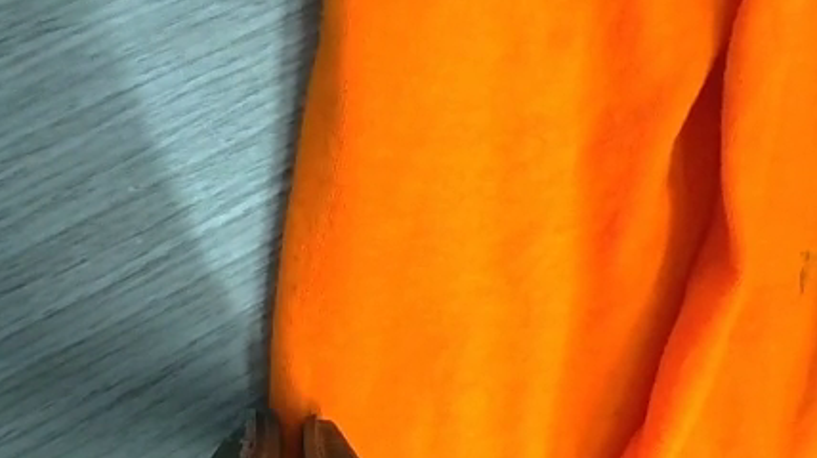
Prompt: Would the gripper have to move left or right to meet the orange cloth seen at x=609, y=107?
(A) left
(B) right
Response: B

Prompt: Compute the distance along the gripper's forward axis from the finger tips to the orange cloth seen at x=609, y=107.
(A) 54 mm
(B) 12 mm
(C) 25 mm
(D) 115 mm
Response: A

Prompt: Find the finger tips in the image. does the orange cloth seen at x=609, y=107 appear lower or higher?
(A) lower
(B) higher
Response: B

